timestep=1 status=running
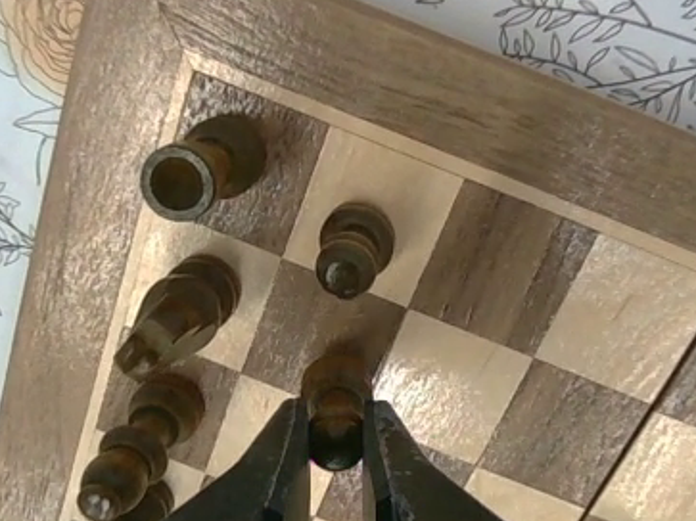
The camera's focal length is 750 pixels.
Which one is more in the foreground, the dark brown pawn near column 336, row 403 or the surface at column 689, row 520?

dark brown pawn near column 336, row 403

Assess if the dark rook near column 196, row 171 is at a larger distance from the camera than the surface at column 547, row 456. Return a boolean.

False

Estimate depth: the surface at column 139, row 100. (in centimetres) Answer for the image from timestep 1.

15.9

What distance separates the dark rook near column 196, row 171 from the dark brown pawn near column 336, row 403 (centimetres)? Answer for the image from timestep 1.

5.2

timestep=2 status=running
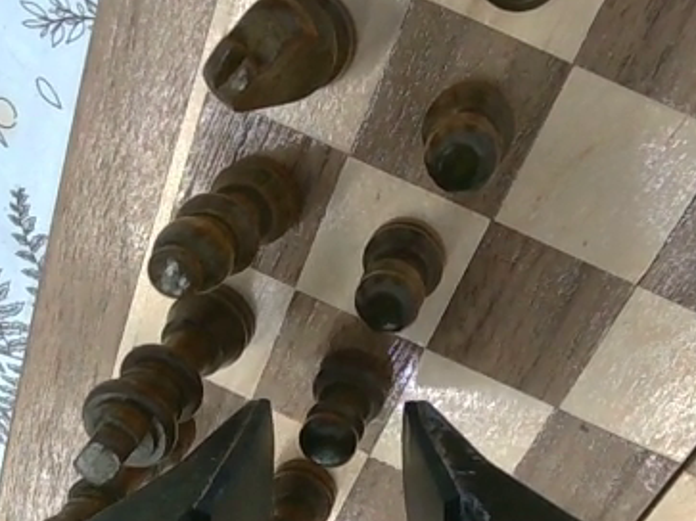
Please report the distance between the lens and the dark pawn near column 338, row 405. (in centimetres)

14.5

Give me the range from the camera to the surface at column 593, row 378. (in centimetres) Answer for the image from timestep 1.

16.4

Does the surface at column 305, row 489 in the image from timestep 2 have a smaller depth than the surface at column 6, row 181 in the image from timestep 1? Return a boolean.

True

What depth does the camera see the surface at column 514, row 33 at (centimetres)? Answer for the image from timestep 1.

17.0

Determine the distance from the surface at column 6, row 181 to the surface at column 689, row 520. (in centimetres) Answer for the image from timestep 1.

18.9

